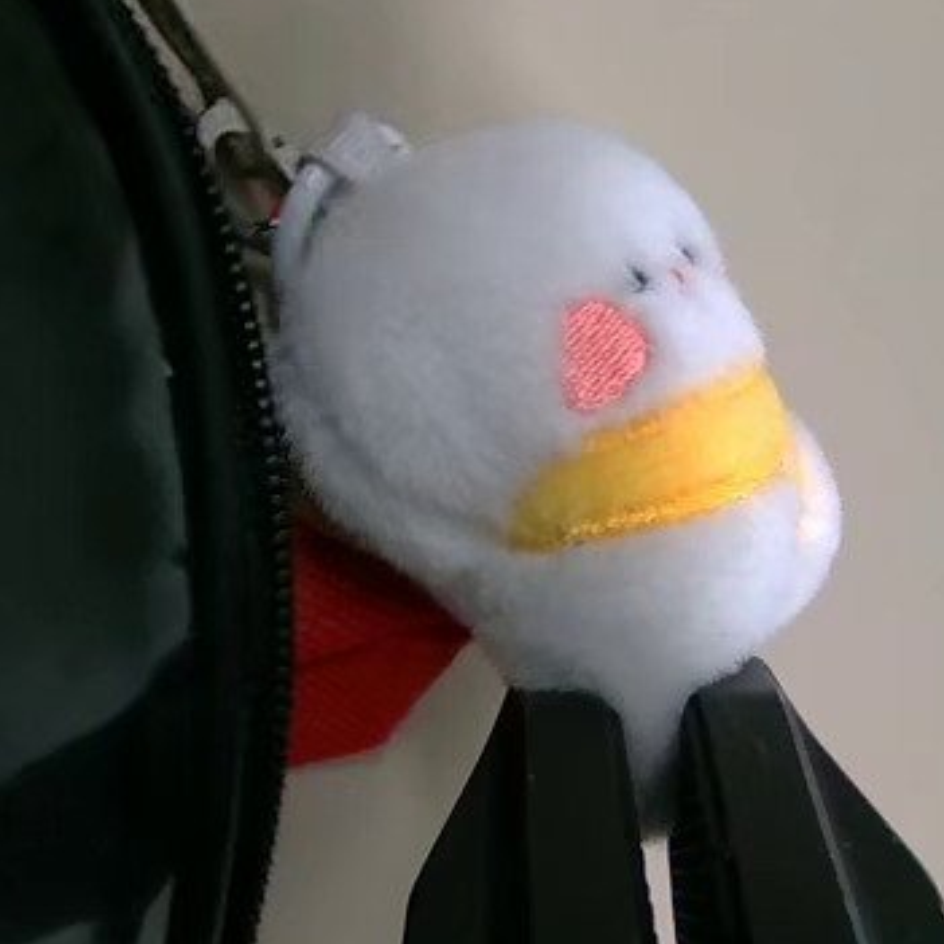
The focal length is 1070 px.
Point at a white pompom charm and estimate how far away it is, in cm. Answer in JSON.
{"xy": [552, 450], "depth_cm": 8.1}
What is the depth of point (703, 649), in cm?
8.2
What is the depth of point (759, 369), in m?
0.085
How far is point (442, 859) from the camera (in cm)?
7.1
